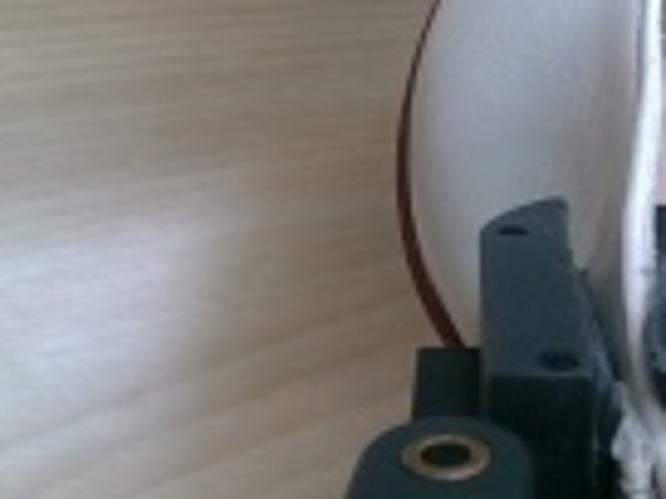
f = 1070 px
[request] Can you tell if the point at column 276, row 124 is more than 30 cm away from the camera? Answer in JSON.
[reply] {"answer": false}
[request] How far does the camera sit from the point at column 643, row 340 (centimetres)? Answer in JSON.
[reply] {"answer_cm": 9.1}
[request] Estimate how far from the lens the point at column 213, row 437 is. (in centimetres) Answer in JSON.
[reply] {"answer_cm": 18.7}
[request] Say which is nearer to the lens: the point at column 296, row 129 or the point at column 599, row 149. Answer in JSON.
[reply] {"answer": "point at column 599, row 149"}
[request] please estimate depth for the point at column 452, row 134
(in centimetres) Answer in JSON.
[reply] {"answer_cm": 12.3}
